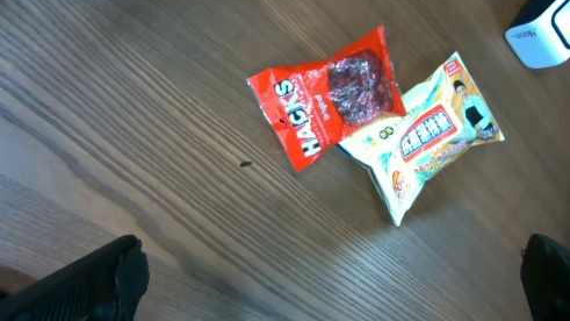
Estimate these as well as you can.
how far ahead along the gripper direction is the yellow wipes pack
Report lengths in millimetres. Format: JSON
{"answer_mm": 338}
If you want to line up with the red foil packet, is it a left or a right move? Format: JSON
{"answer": "left"}
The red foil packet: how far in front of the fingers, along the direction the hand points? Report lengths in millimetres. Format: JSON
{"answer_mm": 308}
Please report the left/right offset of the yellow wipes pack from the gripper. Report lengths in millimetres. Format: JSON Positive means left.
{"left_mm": -87}
